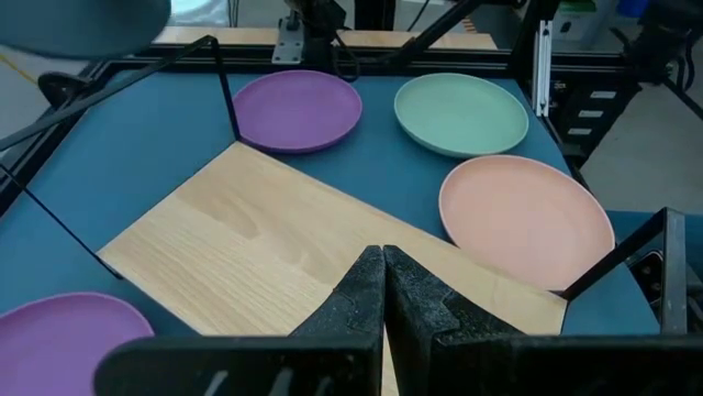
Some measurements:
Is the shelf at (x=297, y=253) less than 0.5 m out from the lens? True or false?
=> true
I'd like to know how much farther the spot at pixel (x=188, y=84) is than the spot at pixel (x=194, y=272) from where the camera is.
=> about 0.271 m
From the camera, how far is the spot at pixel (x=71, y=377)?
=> about 0.308 m
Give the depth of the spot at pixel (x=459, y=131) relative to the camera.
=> about 0.535 m
